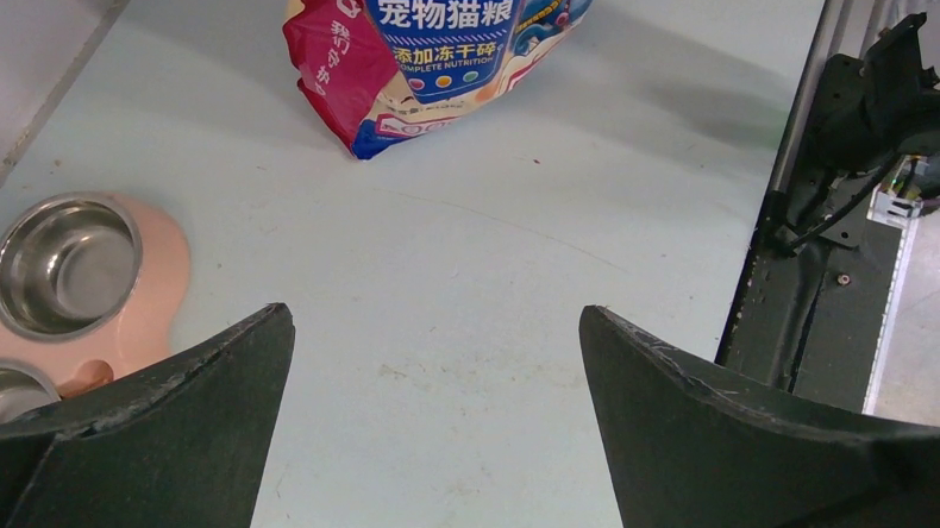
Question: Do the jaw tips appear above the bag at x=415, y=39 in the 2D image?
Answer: No.

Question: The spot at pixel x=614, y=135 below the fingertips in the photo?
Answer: No.

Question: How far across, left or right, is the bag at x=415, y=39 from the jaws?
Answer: 1.1 centimetres left.

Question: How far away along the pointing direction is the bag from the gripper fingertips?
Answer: 23.2 centimetres.

